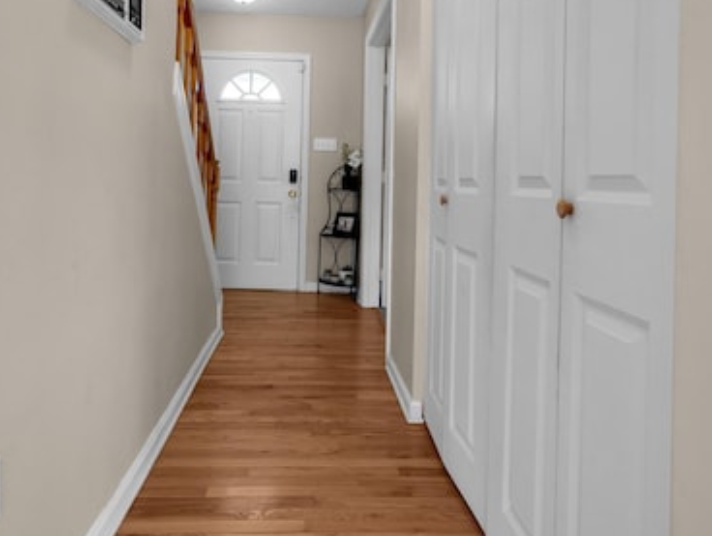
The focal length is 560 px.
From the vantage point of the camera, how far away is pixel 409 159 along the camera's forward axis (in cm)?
265

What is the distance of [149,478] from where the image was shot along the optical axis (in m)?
1.98

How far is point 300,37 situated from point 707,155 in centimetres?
493

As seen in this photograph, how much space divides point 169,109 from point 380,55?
9.20 ft

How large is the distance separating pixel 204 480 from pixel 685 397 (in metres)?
1.62

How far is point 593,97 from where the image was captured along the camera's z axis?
3.30ft

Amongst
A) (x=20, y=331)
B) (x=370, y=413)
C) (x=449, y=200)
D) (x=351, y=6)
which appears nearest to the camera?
(x=20, y=331)

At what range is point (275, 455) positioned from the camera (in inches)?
86.5

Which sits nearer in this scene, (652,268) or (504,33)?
(652,268)

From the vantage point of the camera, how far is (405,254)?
2810mm

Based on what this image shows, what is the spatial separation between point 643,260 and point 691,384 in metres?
0.19

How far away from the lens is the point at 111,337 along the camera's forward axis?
160 centimetres

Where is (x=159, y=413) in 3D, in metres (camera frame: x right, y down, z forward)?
(-0.76, 0.54, 2.19)

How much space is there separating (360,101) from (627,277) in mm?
4606

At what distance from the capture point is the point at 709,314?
2.41ft

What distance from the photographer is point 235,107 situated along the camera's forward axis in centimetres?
511

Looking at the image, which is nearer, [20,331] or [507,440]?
[20,331]

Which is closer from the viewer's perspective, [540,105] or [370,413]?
[540,105]

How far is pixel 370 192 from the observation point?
15.7 ft

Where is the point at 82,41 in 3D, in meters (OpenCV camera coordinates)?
(-0.68, -0.56, 1.27)

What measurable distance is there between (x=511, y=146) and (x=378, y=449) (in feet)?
4.48

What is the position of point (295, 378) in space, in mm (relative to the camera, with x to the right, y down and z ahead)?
(-333, 559, 3044)

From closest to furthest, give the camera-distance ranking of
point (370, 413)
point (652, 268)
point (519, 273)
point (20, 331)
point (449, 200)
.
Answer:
point (652, 268)
point (20, 331)
point (519, 273)
point (449, 200)
point (370, 413)
